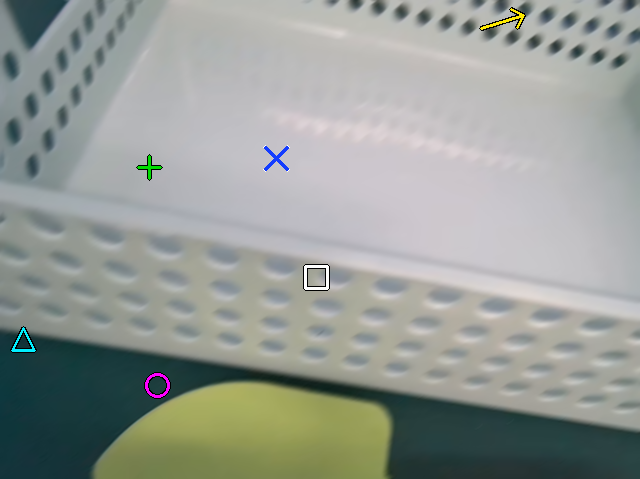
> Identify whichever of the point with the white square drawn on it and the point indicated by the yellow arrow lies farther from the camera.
point indicated by the yellow arrow
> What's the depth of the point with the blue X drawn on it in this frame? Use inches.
9.1
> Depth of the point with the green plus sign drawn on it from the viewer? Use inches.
8.5
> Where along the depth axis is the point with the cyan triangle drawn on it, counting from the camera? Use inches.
6.5
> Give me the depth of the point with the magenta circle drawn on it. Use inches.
6.3
